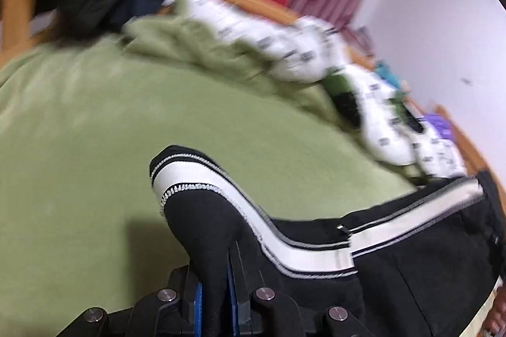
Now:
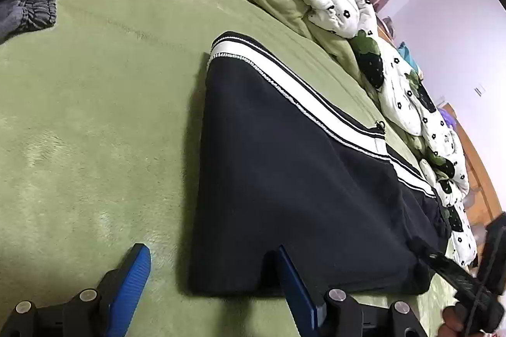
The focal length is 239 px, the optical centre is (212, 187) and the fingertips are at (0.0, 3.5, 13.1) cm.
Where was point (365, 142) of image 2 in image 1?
[324, 261]
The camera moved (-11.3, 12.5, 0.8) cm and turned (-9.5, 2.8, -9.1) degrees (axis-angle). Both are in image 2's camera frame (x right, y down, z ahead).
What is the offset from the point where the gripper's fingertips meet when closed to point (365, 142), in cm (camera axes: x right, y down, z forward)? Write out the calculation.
In image 1: (324, 261)
Lens distortion: too large to triangulate
Depth by eye ≈ 27.0 cm
Right of the camera ≈ 20.6 cm
Down from the camera ≈ -6.1 cm
From the fingertips = (right, down, depth) - fingertips = (20.6, -6.1, 27.0) - (0.0, 3.5, 13.1) = (20.6, -9.6, 13.9) cm
Between the fingers? no
